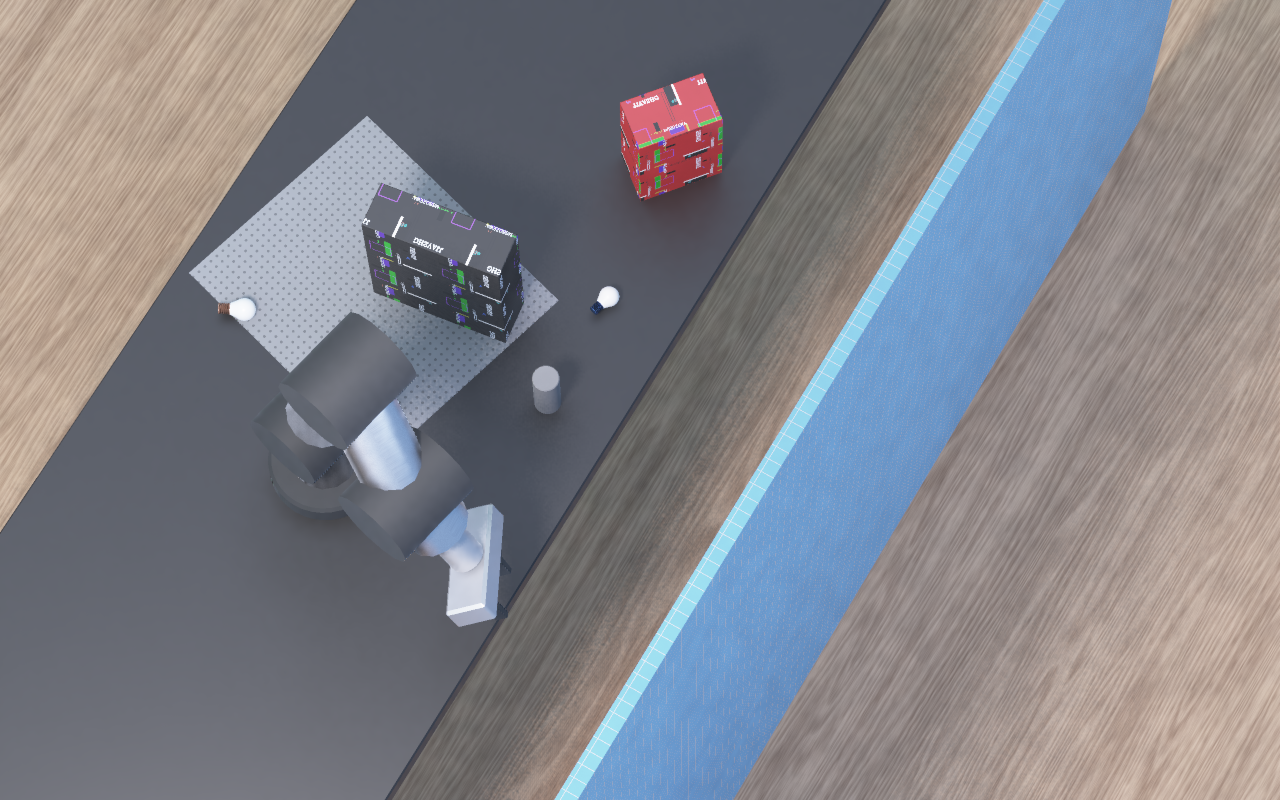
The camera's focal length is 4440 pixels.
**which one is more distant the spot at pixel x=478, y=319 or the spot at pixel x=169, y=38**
the spot at pixel x=169, y=38

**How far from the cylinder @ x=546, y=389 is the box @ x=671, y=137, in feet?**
1.1 feet

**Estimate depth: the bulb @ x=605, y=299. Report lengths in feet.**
17.0 feet

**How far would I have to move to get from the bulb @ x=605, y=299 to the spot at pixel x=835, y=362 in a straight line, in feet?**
1.9 feet

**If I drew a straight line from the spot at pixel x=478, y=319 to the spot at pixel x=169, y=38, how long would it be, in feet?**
3.5 feet

